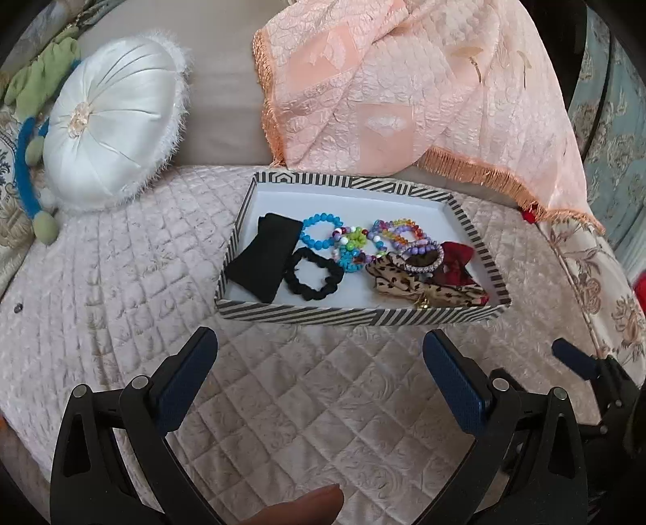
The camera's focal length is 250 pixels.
Can you tell how far the quilted beige bedspread near (121, 291) is from the camera in millimeters?
231 millimeters or so.

I'd like the distance from the camera to the surface at (416, 219). (in millimeters)
It's roughly 365 millimeters from the lens.

Where in the image do you see a striped cardboard tray, and how far from the camera (in millimeters)?
(355, 315), 218 millimeters

